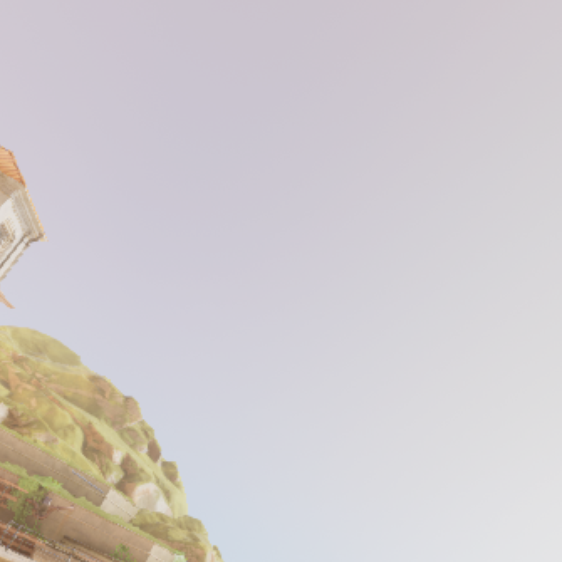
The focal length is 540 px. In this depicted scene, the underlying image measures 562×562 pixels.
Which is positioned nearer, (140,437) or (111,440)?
(111,440)

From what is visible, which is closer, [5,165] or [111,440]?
[5,165]

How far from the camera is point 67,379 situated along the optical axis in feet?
123

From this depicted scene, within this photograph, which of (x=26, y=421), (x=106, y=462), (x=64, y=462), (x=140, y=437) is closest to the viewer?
(x=64, y=462)

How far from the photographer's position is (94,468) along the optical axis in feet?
100

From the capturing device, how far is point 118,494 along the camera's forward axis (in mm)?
27417

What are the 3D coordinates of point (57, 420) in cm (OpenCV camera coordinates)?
(-1427, 901, 3277)

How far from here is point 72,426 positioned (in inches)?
1299

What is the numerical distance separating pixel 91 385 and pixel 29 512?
647 inches

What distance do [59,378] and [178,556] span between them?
55.1 ft

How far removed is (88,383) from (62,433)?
6.88 metres

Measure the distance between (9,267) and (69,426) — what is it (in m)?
13.2

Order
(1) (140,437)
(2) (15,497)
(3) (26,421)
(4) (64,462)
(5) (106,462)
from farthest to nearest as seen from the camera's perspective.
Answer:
(1) (140,437)
(5) (106,462)
(3) (26,421)
(4) (64,462)
(2) (15,497)

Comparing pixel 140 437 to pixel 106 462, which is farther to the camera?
pixel 140 437

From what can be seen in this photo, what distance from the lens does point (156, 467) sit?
3887 centimetres

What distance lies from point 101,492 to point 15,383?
41.4ft

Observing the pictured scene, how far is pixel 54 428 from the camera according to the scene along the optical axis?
3213 cm

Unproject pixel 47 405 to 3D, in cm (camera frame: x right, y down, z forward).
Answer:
(-1511, 816, 3331)

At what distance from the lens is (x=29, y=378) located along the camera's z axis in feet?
116

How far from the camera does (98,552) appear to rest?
73.8ft

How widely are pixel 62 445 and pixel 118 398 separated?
9.42 m

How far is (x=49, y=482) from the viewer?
24428 mm

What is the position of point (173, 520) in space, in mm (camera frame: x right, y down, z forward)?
(-7007, 15597, 32755)
